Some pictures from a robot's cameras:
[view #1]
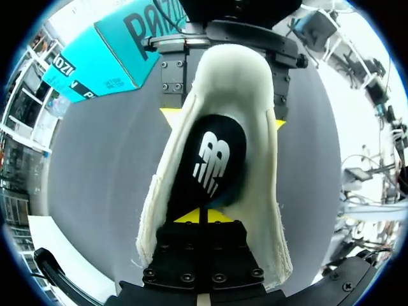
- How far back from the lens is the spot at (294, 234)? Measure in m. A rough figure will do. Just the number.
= 0.13
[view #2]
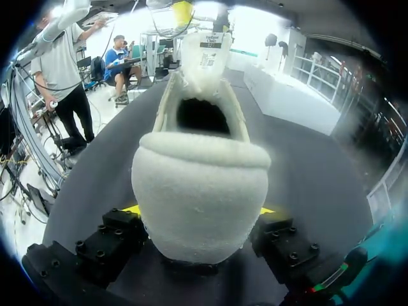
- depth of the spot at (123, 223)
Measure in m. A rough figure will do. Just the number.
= 0.06
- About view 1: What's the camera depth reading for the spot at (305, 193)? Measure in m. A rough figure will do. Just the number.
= 0.14
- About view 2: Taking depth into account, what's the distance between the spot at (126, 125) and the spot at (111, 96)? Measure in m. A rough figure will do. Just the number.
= 3.04
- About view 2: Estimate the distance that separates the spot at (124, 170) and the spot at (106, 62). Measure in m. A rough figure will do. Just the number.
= 2.35
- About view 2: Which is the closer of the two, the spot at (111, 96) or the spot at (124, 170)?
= spot at (124, 170)
